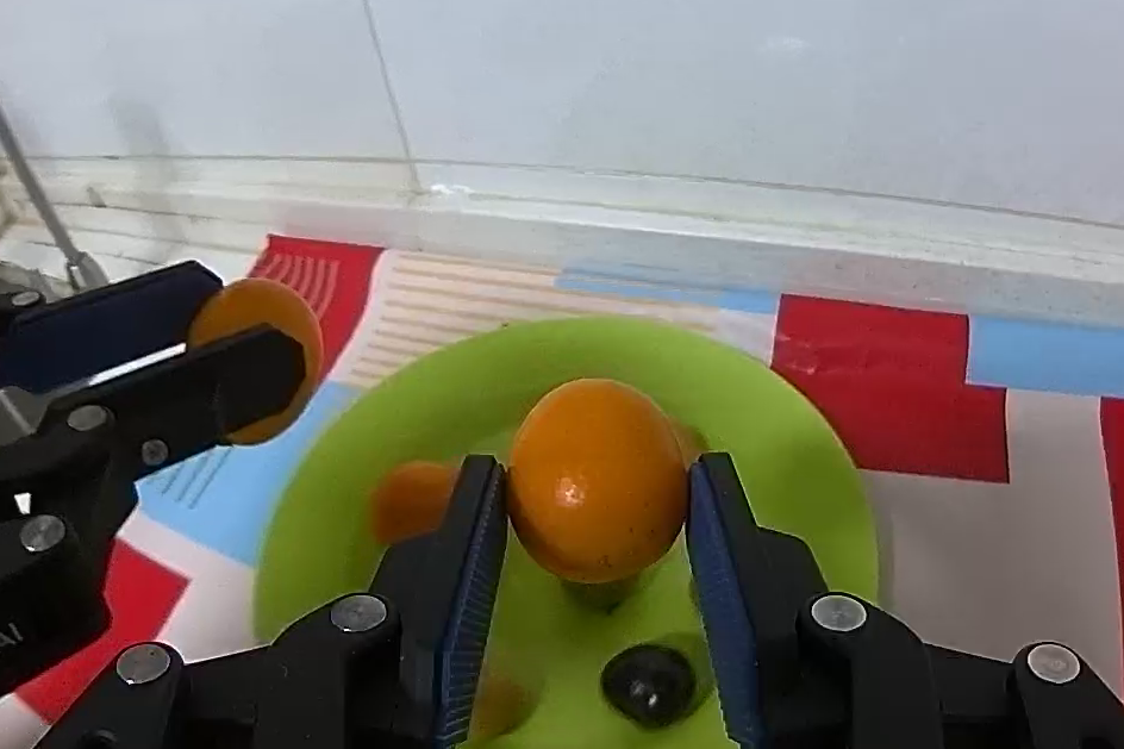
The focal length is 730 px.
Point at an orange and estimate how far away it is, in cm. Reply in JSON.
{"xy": [594, 492], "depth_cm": 10.7}
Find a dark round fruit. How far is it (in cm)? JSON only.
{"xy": [647, 680], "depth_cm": 18.8}
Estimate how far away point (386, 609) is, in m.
0.078
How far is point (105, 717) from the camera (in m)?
0.053
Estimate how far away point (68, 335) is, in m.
0.129
